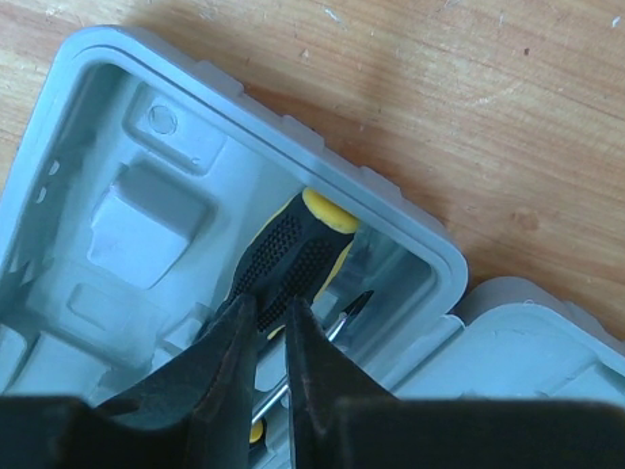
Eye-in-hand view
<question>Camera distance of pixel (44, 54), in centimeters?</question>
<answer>Around 14.6 centimetres.</answer>
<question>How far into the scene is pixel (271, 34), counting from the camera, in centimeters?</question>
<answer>Around 13.8 centimetres.</answer>
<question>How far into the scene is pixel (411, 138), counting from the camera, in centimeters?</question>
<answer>Around 14.9 centimetres.</answer>
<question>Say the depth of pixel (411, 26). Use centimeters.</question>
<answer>Around 13.4 centimetres.</answer>
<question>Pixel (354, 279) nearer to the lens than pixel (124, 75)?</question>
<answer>No.</answer>
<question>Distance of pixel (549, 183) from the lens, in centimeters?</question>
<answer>Around 15.2 centimetres.</answer>
